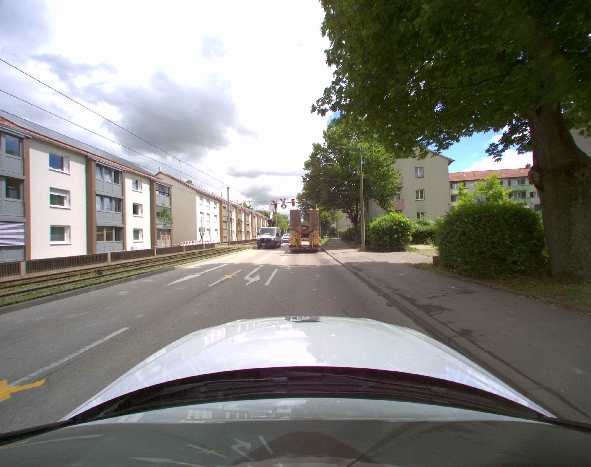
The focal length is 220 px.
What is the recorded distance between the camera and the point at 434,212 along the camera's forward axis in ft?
83.4

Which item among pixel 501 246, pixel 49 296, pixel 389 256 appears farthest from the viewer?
pixel 389 256

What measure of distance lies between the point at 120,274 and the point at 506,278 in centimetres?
1391

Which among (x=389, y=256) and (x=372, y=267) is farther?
(x=389, y=256)

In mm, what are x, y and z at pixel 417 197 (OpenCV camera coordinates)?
(13803, -4025, 25970)

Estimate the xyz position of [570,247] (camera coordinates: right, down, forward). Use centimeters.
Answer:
(567, 32, 462)

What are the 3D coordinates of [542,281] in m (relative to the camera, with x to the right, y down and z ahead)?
(5.31, 1.07, 4.83)

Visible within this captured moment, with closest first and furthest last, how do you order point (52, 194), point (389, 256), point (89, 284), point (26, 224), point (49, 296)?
point (49, 296), point (89, 284), point (389, 256), point (26, 224), point (52, 194)

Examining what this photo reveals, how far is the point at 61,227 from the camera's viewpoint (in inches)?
656

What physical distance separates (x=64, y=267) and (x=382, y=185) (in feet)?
72.9

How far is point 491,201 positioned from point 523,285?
2.41m

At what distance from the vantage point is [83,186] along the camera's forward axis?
17.7 metres

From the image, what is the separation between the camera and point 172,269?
9.70 m

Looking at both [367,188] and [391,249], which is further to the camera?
[367,188]

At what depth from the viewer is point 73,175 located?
56.2 feet

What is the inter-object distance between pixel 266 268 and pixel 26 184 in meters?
16.7

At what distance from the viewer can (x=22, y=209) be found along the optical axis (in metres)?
13.7

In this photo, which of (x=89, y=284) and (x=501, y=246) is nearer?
(x=501, y=246)

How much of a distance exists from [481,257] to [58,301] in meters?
10.6

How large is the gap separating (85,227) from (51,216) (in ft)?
7.84

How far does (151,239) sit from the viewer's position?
24843mm

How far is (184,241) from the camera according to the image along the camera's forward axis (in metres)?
34.8

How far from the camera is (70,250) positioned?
1666 centimetres
